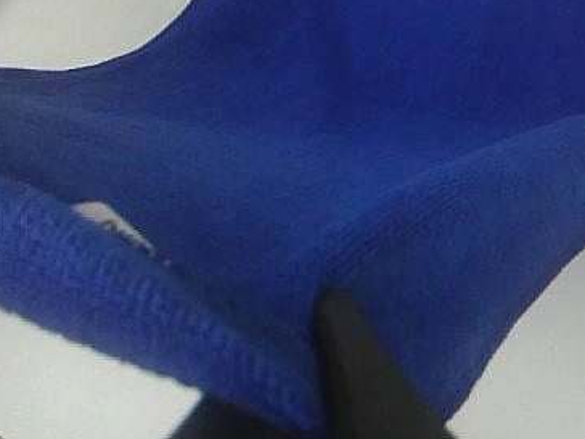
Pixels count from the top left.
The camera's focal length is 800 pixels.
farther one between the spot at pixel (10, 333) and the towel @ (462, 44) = the spot at pixel (10, 333)
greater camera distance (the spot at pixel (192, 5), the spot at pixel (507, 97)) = the spot at pixel (192, 5)
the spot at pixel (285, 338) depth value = 10.3 centimetres
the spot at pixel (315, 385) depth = 9.7 centimetres
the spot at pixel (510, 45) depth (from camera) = 46.6 centimetres
